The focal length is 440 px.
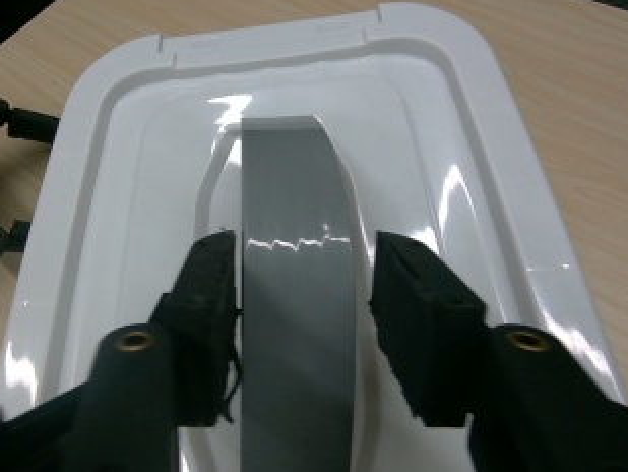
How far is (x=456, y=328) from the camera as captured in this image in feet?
0.26

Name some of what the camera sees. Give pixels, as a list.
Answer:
- white bin lid (466, 147)
- grey strap handle (291, 247)

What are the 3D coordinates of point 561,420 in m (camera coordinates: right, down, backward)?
(0.032, 0.024, -0.060)

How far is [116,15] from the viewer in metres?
0.39

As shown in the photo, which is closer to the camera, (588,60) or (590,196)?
(590,196)

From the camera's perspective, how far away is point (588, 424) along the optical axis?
0.06 meters

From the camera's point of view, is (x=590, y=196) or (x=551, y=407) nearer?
(x=551, y=407)

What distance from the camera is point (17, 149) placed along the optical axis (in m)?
0.33

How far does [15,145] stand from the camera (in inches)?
12.93

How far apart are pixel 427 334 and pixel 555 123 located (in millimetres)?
294

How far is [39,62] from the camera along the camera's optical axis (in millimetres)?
370

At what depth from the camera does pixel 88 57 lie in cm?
36.8

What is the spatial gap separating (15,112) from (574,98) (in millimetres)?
399

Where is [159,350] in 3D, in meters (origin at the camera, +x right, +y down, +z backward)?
(-0.024, 0.018, -0.067)

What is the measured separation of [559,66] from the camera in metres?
0.34

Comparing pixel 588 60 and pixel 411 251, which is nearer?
pixel 411 251
